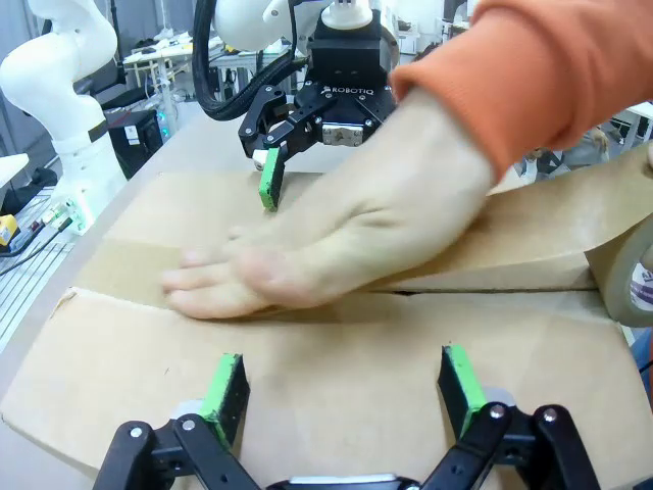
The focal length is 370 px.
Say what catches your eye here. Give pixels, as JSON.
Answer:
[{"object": "tape roll", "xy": [626, 276]}]

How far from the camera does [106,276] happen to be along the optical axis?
216mm

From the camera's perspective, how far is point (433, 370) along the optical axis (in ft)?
0.495

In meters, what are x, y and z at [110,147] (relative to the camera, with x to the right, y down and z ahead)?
(-0.417, -0.203, 0.605)

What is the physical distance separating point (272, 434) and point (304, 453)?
0.59 inches

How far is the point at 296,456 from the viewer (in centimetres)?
12.2

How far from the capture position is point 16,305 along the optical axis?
48.2cm

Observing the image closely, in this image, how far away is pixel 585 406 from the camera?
0.127m

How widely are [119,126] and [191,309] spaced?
1976 millimetres

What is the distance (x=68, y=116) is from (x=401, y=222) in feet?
1.993

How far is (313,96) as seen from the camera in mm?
284

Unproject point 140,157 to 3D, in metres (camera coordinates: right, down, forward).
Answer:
(-1.029, -0.525, 1.802)

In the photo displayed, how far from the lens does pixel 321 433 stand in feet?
0.426

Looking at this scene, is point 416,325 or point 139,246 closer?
point 416,325

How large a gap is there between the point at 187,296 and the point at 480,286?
172mm

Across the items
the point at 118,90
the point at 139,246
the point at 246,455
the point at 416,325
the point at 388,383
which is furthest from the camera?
the point at 118,90

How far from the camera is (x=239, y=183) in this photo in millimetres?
295

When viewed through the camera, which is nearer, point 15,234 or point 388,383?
point 388,383
